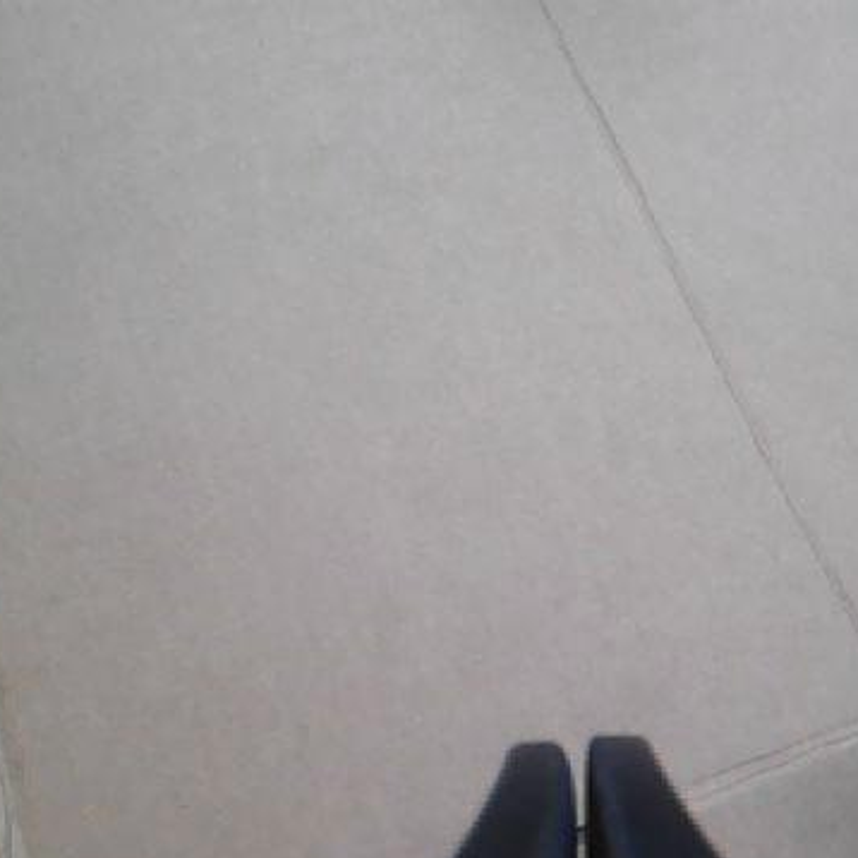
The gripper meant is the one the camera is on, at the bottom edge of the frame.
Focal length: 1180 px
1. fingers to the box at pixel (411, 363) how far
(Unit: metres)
0.171 m
